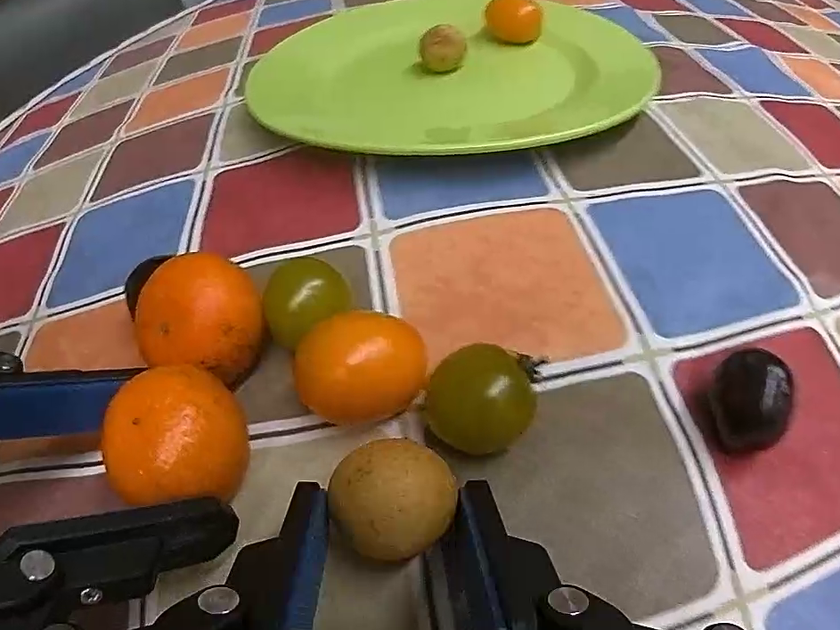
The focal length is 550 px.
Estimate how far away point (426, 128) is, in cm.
23.0
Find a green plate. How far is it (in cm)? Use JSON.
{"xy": [346, 83], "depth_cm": 27.8}
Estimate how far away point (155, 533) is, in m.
0.104
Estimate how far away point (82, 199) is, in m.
0.256
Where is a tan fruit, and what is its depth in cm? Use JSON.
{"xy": [390, 493], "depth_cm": 10.7}
